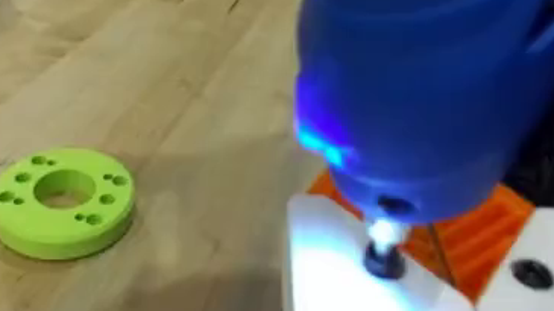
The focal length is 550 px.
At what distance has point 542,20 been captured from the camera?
3.45 inches

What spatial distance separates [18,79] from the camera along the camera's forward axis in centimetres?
47.9

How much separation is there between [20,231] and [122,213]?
0.195 ft

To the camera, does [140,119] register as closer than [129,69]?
Yes

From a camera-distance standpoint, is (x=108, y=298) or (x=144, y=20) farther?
(x=144, y=20)

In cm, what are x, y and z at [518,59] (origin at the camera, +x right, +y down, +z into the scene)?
(3.9, -1.5, 8.9)

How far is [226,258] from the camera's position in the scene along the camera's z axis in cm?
36.0

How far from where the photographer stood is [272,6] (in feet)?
2.26

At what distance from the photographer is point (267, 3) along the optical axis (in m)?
0.70

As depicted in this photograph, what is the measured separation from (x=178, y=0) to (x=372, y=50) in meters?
0.61

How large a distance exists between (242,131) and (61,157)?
152mm

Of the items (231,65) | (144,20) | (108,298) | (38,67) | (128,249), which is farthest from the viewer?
(144,20)

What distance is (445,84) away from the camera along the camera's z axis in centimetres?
9.0

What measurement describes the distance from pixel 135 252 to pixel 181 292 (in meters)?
0.04

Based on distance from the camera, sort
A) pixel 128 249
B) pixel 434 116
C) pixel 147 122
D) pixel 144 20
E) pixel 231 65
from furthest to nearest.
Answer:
1. pixel 144 20
2. pixel 231 65
3. pixel 147 122
4. pixel 128 249
5. pixel 434 116

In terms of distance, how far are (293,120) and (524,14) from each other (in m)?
0.42

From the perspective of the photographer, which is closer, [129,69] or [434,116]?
[434,116]

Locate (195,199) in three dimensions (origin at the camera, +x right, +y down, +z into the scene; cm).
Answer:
(-5.9, 3.1, 39.8)

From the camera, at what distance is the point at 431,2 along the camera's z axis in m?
0.08

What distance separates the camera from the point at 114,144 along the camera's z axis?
1.411ft

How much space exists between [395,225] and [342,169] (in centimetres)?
1.6

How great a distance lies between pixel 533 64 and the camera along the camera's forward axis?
0.09m

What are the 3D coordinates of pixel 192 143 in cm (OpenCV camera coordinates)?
(-6.9, -1.0, 44.8)
